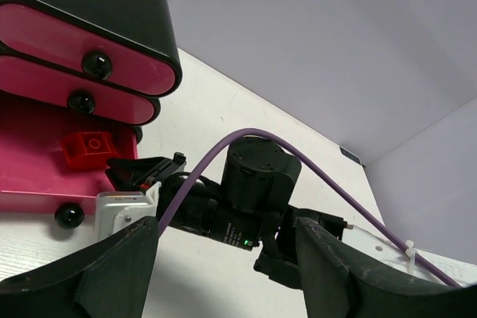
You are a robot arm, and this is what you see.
Q1. What side-to-side motion aligns the claw with the drawer at pixel x=29, y=31? Roughly is fine.
A1. Left: 19 cm.

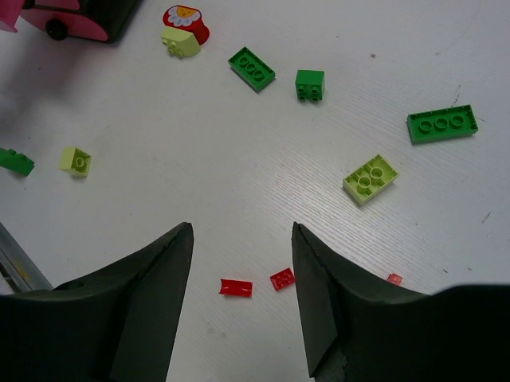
Q2. What side-to-side motion aligns the claw with the small green lego at pixel x=374, y=177? Roughly is fine.
A2. Right: 14 cm.

